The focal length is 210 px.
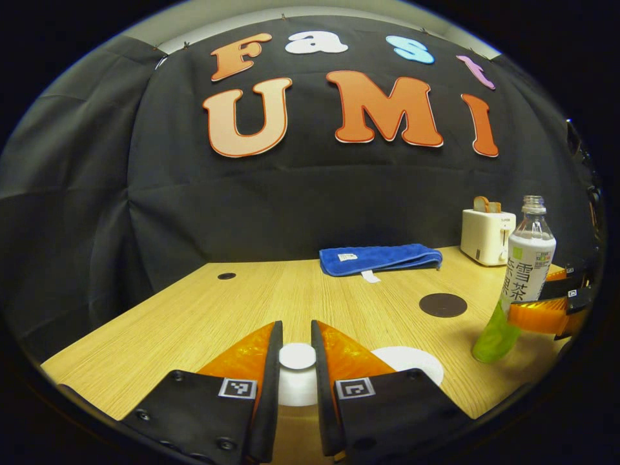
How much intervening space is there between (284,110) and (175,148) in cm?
41.4

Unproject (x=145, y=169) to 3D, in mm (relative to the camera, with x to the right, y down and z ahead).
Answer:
(-584, -266, 538)

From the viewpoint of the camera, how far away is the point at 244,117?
22.65 inches

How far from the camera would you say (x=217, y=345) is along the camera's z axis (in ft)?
0.84

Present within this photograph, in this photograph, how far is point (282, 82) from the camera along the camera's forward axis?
0.52 metres

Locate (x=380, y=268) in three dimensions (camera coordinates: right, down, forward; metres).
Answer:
(0.201, 0.114, 0.557)

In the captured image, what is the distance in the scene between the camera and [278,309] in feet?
1.30

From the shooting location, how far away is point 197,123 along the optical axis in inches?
22.38

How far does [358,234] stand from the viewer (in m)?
0.66

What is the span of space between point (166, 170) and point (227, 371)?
2.516 feet

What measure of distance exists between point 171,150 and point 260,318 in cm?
69.9

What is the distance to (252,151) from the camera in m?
0.61

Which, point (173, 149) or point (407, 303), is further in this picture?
point (173, 149)

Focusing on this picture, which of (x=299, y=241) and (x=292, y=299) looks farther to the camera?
(x=299, y=241)

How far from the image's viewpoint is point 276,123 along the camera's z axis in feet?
1.88

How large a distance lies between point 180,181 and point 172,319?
1.769ft

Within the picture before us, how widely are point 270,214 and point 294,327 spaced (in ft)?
1.45

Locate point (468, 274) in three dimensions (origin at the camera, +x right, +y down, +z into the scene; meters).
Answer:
(0.426, 0.121, 0.422)

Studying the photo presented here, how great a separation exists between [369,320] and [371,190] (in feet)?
1.43

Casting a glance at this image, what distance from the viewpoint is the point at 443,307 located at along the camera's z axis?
0.31 meters

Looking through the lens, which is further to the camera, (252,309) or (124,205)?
(124,205)
